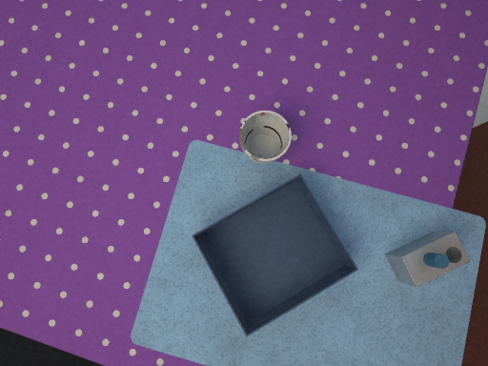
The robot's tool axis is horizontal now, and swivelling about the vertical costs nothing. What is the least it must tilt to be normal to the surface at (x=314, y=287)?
approx. 2 degrees
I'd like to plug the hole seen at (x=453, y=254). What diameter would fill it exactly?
approx. 0.02 meters
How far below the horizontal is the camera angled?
approx. 82 degrees
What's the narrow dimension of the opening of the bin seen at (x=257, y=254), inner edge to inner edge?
approx. 0.13 meters
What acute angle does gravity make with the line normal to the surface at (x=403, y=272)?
approx. 89 degrees
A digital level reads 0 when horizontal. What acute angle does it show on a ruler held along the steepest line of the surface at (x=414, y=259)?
approx. 0 degrees
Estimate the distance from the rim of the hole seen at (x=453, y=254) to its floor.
approx. 0.03 meters
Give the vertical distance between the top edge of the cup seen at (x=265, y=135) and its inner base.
approx. 0.06 meters
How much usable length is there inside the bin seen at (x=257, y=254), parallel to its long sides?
approx. 0.15 meters
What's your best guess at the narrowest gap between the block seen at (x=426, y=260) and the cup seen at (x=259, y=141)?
approx. 0.19 meters
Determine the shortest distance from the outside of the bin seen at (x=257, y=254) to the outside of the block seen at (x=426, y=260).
approx. 0.06 meters
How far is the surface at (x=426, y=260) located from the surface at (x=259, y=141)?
approx. 0.26 meters
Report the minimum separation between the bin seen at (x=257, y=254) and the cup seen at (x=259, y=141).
approx. 0.03 meters
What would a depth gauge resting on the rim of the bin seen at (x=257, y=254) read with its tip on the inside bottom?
approx. 0.05 meters
